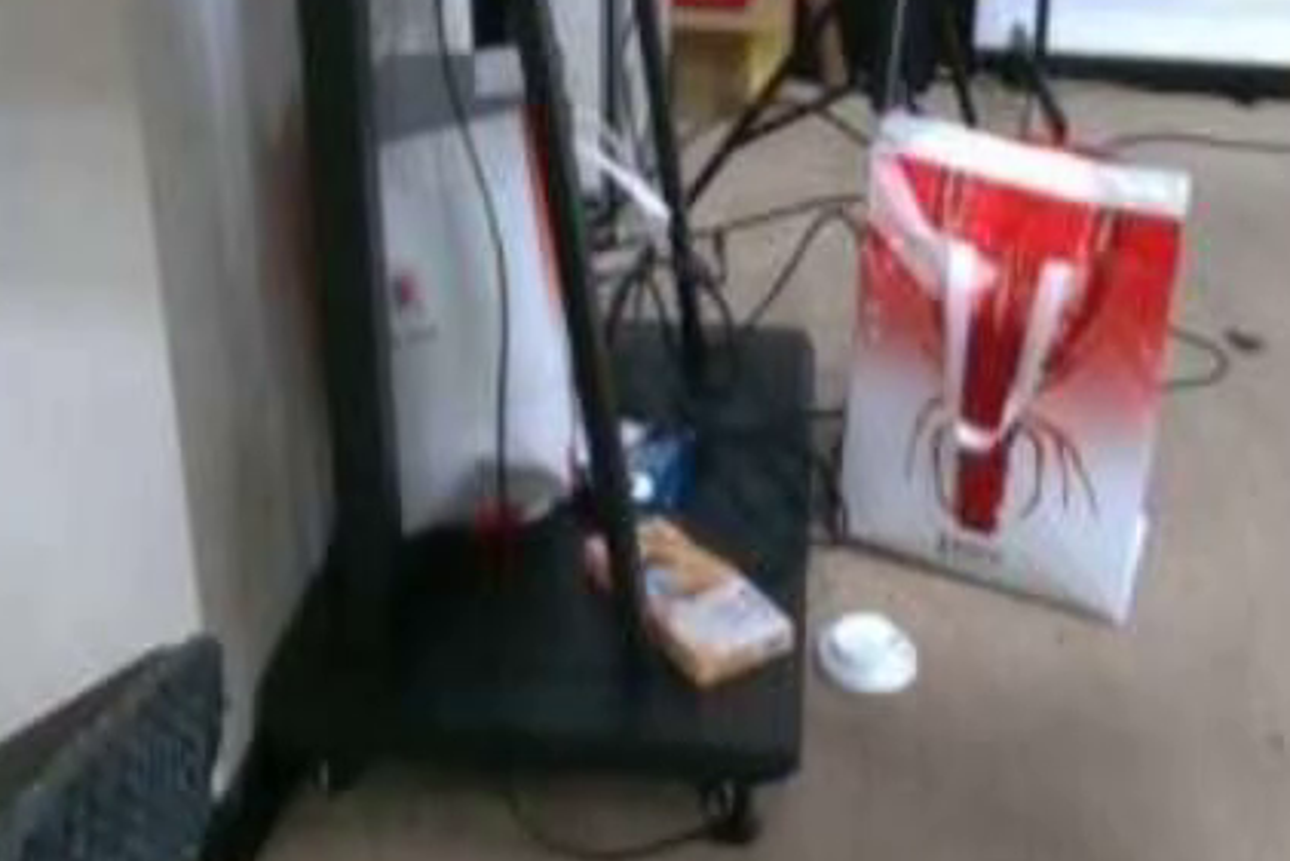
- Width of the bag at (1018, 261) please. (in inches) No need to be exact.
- Maybe 11 inches.
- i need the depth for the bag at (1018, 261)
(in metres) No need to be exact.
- Looks like 1.31 metres.
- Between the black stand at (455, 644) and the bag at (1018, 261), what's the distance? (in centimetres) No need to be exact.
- roughly 55 centimetres
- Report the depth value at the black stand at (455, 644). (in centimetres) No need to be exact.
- The depth is 117 centimetres.
